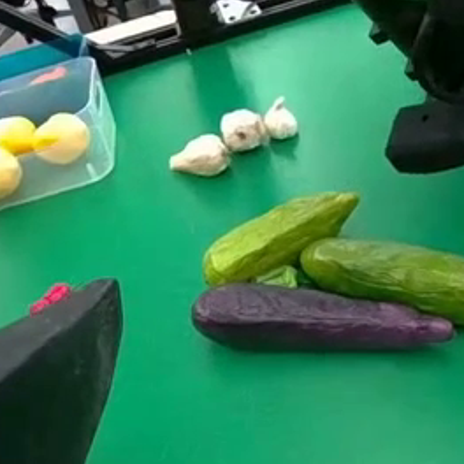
from the camera's view, the purple eggplant is, relative to the cucumber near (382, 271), on the left.
The answer for where the purple eggplant is vertically in the image relative to the white garlic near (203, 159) is down.
The side of the image the cucumber must move toward to reach the white garlic is the left.
Pushing the purple eggplant to the white garlic moves it, in depth from the camera, farther
In terms of distance from the viewer, the white garlic is, compared with the cucumber, farther.
In image terms, the vertical direction the white garlic must move to reach the cucumber is down.
